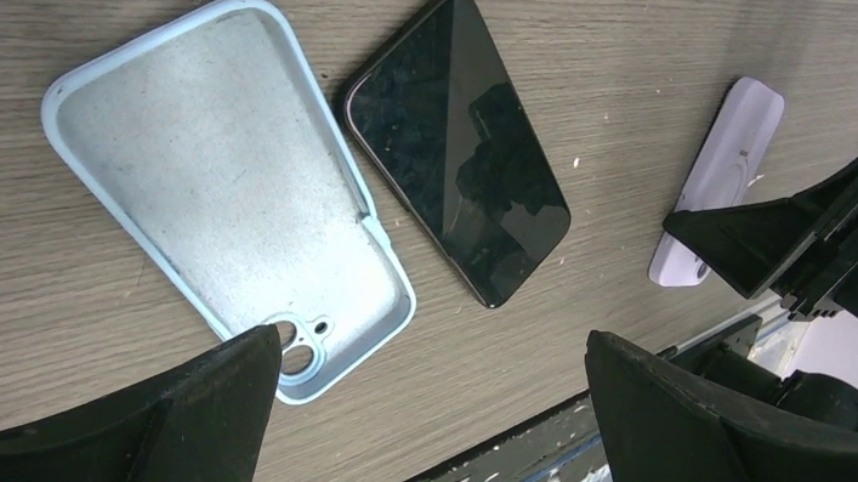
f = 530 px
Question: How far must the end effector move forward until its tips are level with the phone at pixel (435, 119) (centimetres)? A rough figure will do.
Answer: around 10 centimetres

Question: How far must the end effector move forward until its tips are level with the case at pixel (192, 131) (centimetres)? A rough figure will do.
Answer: around 6 centimetres

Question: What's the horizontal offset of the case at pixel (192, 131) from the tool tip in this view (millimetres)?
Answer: 75 millimetres left

